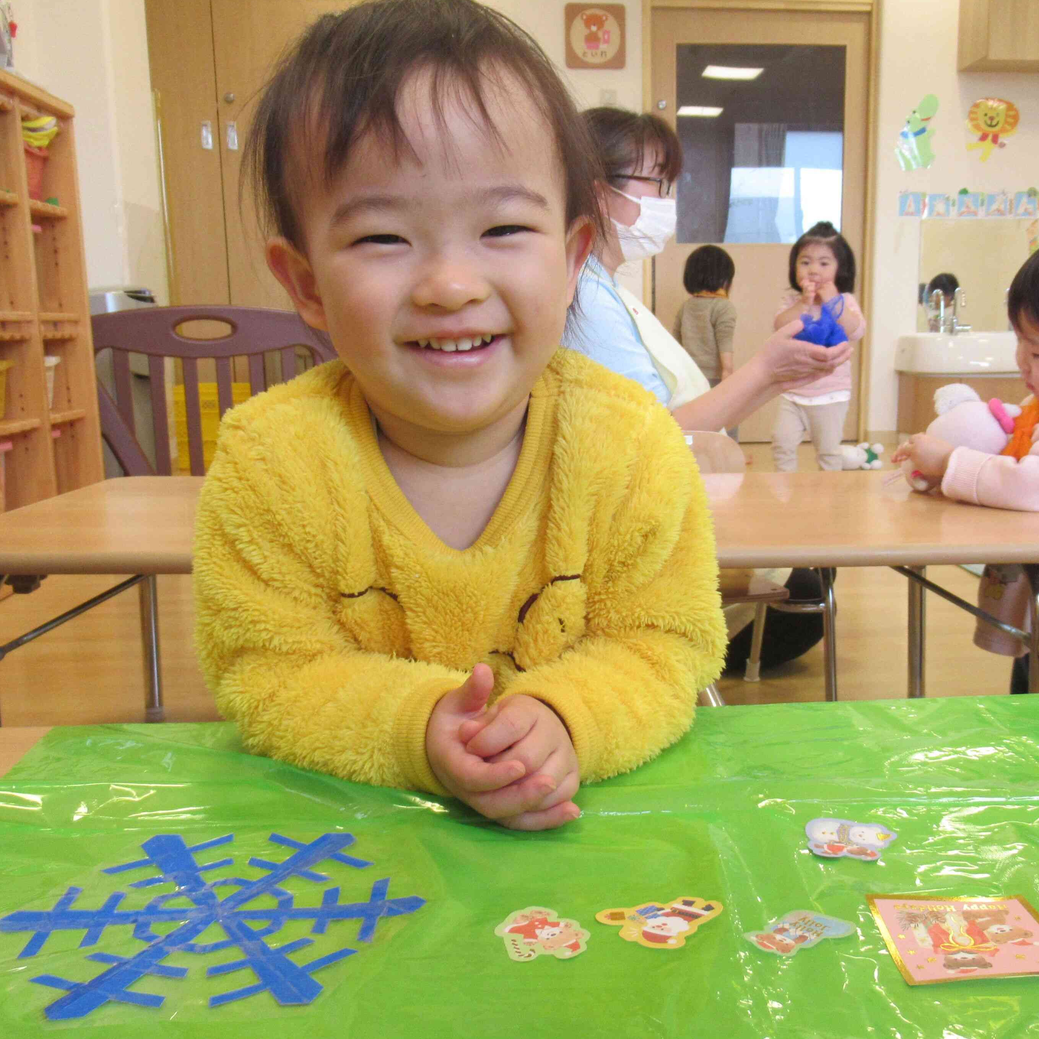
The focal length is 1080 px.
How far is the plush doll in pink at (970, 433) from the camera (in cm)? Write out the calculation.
Edges: (959, 383), (924, 492)
True size ≈ 17.9 cm
Size in the image = √((959 − 924)² + (492 − 383)²) = 114 px
Distance = focal length × true size ÷ size in the image = 1080 × 17.9 ÷ 114 = 169.6 cm
